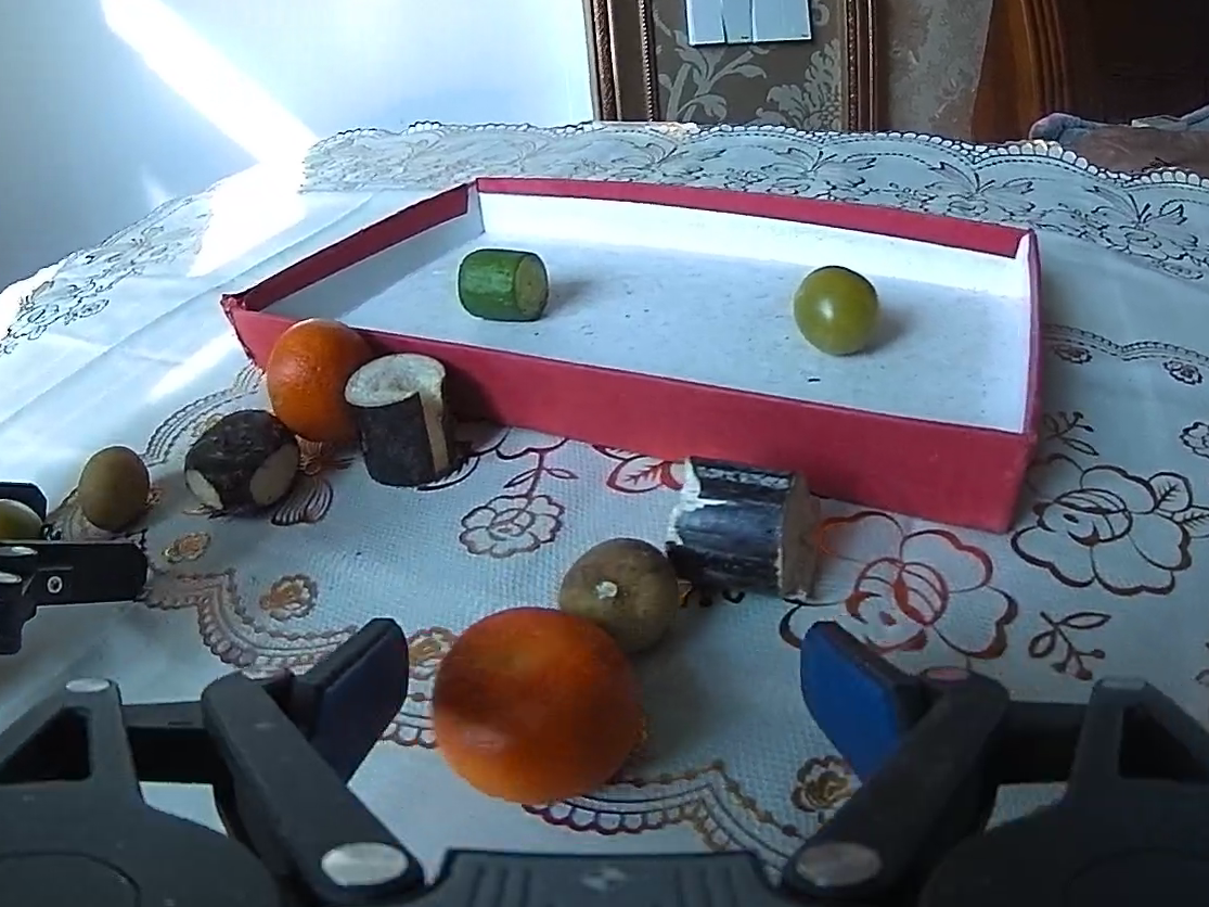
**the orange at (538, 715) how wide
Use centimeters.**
About 4.1 centimeters across.

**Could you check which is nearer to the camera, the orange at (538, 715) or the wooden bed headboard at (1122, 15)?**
The nearer one is the orange.

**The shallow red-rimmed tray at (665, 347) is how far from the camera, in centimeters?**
Roughly 32.2 centimeters from the viewpoint.

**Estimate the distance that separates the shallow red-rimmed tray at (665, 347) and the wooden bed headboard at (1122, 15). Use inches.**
Straight line: 49.5 inches.

